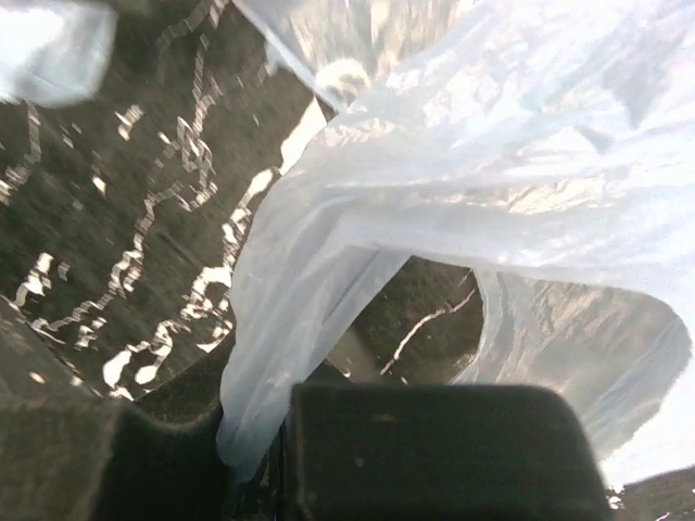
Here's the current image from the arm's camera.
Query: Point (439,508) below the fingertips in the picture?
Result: Yes.
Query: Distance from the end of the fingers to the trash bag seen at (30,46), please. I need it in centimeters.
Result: My estimate: 18.0 centimeters.
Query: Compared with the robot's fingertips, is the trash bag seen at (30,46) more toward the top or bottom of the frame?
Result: The trash bag seen at (30,46) is nearer the top of the frame than the robot's fingertips.
